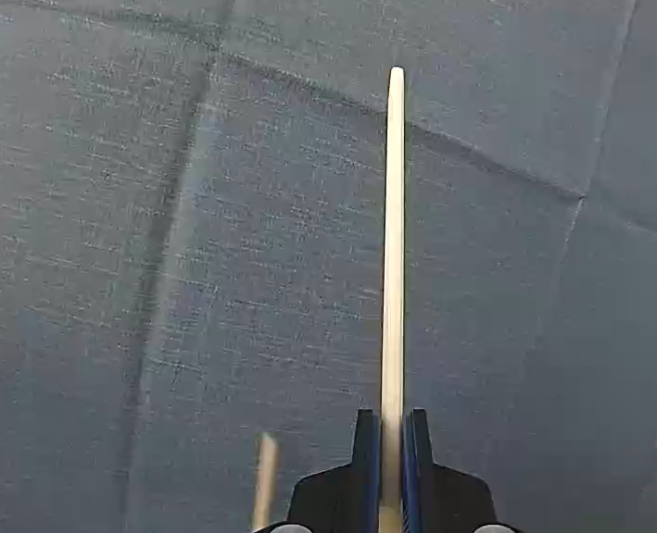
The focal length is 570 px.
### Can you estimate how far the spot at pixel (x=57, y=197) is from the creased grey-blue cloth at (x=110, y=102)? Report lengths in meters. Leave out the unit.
0.043

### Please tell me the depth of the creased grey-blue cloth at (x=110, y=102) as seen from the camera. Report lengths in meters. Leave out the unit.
0.205

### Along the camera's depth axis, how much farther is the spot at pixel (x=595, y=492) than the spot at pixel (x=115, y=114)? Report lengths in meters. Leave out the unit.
0.175

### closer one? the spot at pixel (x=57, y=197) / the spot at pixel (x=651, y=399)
spot at pixel (x=57, y=197)

